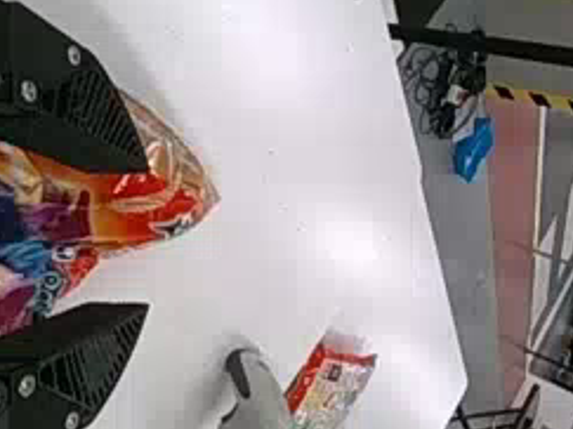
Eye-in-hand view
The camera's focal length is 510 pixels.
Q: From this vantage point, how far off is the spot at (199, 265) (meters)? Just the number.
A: 0.443
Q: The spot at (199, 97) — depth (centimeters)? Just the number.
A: 38.4
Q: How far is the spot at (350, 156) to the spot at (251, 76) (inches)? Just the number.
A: 7.3
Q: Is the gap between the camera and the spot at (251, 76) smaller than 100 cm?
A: Yep
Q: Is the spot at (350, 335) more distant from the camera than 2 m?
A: Nope
